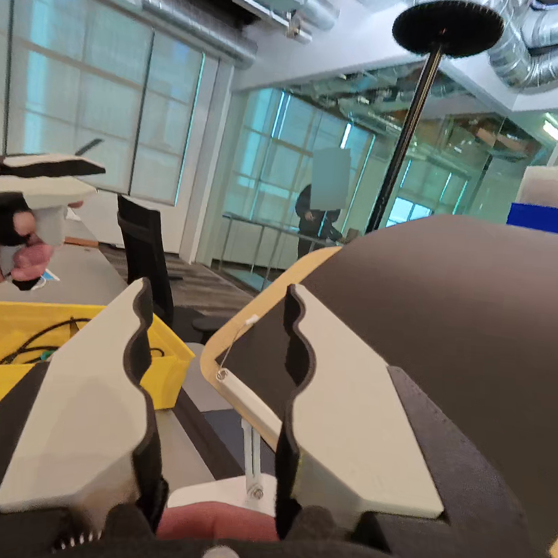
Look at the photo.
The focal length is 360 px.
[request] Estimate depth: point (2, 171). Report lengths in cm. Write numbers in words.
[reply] Thirty-one centimetres.
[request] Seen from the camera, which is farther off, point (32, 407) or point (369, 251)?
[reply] Point (369, 251).
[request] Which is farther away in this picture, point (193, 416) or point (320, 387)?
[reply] Point (193, 416).
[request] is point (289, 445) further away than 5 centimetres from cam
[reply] Yes.
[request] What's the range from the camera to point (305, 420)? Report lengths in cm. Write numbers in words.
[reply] Eight centimetres.
